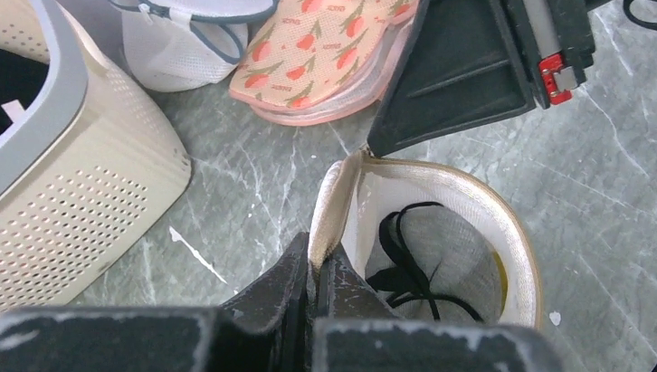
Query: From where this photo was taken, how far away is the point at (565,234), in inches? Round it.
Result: 13 in
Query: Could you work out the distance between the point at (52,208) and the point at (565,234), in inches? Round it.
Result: 18 in
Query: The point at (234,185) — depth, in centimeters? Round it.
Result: 44 cm
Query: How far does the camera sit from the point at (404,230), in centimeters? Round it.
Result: 37 cm
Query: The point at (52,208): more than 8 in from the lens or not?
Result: Yes
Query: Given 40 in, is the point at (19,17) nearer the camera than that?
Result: Yes
